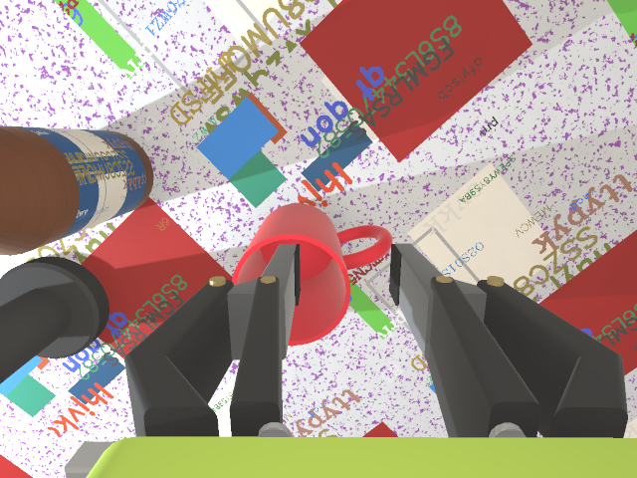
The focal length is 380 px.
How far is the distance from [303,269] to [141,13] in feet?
0.769

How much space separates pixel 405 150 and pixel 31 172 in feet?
0.824

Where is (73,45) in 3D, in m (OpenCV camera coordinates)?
(-0.187, -0.148, 0.289)

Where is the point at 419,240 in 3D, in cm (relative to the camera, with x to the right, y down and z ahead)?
(8.9, 0.1, 33.2)

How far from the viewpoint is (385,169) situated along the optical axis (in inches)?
12.44

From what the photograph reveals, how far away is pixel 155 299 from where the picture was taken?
0.342 meters

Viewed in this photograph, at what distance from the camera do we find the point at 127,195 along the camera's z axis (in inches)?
10.83

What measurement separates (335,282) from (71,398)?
295 mm

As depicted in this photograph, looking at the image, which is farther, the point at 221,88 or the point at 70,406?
the point at 70,406

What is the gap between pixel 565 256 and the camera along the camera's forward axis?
1.109ft

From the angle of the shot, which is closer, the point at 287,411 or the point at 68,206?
the point at 68,206

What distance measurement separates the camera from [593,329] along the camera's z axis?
14.05 inches

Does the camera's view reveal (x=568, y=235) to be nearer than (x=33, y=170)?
No

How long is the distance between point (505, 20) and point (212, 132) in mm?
243

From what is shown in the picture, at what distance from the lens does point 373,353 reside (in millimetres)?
360

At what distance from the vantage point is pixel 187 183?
31.6 centimetres

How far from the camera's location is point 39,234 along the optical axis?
0.198 meters
